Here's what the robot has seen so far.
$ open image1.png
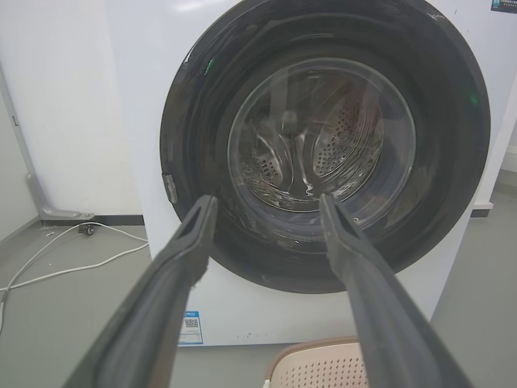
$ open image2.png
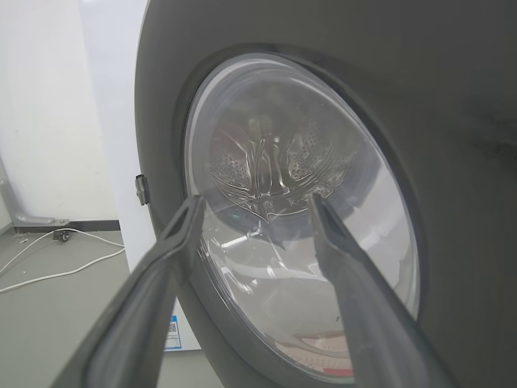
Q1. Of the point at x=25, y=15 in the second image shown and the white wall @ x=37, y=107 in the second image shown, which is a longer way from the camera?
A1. Of the point at x=25, y=15 in the second image shown and the white wall @ x=37, y=107 in the second image shown, the more distant from the viewpoint is the white wall @ x=37, y=107 in the second image shown.

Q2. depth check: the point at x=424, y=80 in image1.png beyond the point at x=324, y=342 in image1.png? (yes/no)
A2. No.

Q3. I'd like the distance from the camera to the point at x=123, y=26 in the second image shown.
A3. The depth of the point at x=123, y=26 in the second image shown is 349 mm.

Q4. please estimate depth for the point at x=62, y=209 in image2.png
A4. From where the picture was taken, the point at x=62, y=209 in image2.png is about 1089 mm away.

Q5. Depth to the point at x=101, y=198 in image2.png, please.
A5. The camera depth at the point at x=101, y=198 in image2.png is 1084 mm.

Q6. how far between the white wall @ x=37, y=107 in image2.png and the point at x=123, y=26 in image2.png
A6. The direct distance between the white wall @ x=37, y=107 in image2.png and the point at x=123, y=26 in image2.png works out to 834 mm.

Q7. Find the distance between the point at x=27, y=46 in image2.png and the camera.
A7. Relative to the camera, the point at x=27, y=46 in image2.png sits at a depth of 831 mm.

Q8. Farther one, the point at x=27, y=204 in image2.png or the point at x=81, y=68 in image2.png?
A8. Of the point at x=27, y=204 in image2.png and the point at x=81, y=68 in image2.png, the camera is farther from the point at x=27, y=204 in image2.png.

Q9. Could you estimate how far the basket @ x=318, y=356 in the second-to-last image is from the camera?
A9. The distance from the camera to the basket @ x=318, y=356 in the second-to-last image is 508 mm.

